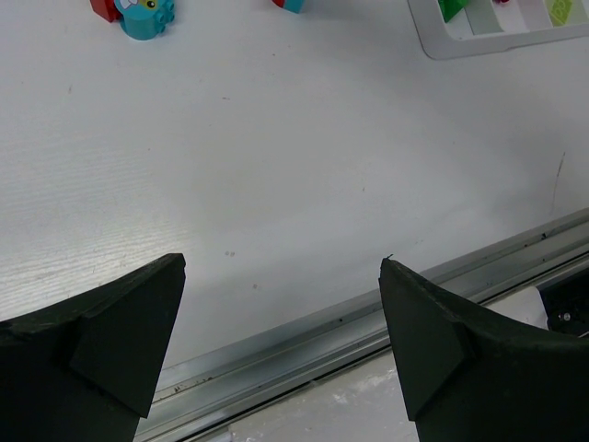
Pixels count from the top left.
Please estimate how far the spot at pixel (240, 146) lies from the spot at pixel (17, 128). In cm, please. 19.7
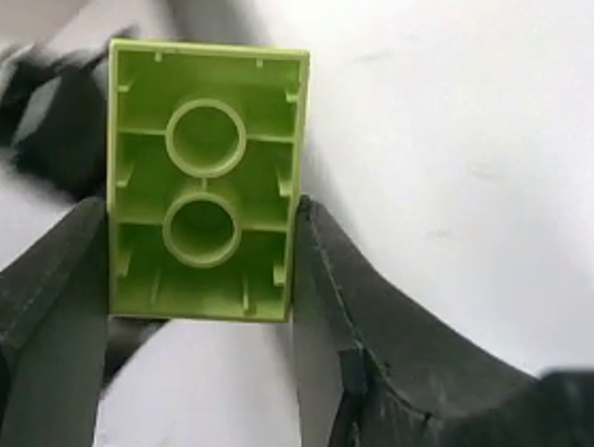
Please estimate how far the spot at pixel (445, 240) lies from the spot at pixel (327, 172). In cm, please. 10.0
